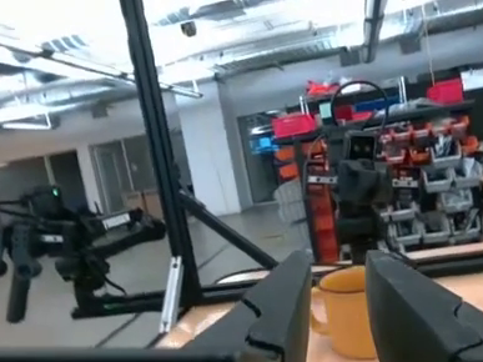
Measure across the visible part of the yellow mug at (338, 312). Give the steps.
Physical size ≈ 11.6 cm
Endpoints: (333, 272), (345, 356)
Apparent size = √((345 - 333)² + (356 - 272)²) = 85 px
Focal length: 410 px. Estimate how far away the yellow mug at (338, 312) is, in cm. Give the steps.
Distance from the camera = focal length · physical size / apparent size = 410 · 11.6 / 85 = 56.0 cm
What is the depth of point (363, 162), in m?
0.632
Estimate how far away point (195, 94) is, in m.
5.641
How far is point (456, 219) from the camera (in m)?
2.306
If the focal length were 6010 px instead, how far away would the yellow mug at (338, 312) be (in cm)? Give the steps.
Distance from the camera = focal length · physical size / apparent size = 6010 · 11.6 / 85 = 820.2 cm
